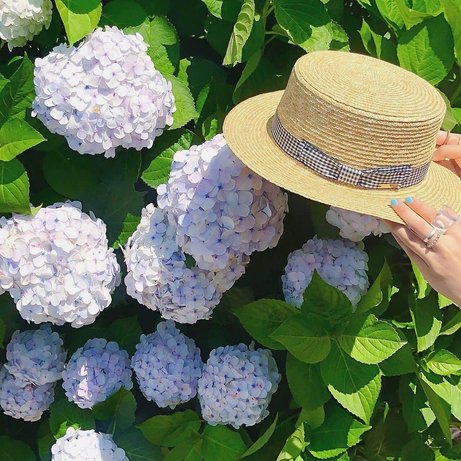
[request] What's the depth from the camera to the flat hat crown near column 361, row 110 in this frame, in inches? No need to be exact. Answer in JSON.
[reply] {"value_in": 32}
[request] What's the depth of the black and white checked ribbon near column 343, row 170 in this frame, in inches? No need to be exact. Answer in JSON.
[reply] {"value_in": 33}
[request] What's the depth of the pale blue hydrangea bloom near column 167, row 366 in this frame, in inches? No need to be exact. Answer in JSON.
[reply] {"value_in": 43}
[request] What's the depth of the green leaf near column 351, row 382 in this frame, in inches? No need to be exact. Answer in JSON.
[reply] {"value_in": 40}
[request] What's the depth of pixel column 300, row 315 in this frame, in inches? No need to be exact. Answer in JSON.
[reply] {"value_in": 41}
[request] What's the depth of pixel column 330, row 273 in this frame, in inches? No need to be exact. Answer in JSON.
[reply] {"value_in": 41}
